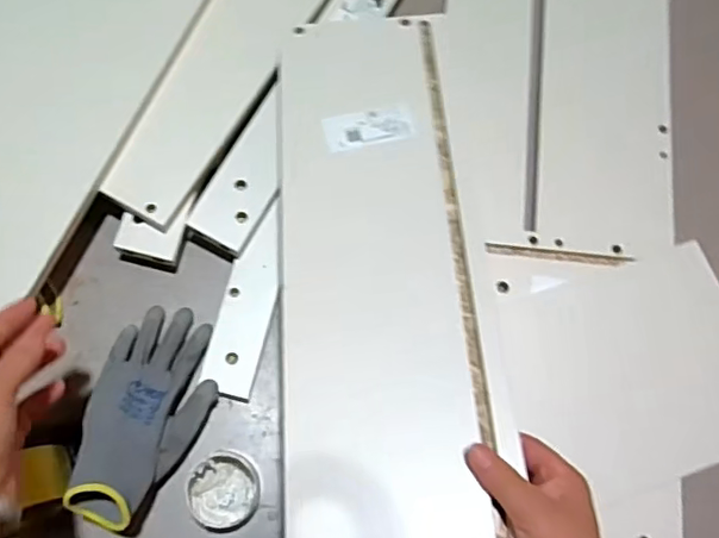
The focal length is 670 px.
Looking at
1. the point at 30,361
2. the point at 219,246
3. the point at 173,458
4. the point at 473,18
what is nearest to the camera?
the point at 30,361

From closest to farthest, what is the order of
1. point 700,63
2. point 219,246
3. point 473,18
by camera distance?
point 219,246 < point 473,18 < point 700,63

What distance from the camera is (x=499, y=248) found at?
0.654 metres

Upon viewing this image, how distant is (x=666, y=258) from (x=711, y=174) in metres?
0.254

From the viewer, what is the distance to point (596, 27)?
0.788m

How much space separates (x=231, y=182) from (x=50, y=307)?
0.211 m

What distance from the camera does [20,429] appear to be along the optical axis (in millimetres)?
454

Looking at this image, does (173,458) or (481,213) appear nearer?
(173,458)

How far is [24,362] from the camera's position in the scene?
418mm

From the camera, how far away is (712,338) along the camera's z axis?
633 mm

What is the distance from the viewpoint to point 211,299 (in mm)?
638

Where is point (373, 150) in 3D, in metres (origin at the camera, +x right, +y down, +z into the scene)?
(0.011, -0.103, 0.584)

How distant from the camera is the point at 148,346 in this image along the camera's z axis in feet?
1.989

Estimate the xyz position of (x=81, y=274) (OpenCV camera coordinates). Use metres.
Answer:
(-0.274, 0.005, 0.642)

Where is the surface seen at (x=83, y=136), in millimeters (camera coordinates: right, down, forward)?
(-337, -162, 800)

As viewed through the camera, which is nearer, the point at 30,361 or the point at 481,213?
the point at 30,361

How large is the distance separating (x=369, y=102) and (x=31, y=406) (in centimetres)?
37.7

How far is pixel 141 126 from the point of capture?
0.644 m

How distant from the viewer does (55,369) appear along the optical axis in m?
0.609

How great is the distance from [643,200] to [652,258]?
0.089 meters

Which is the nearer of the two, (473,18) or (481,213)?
(481,213)

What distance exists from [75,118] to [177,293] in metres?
0.311

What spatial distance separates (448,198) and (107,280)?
33.8cm
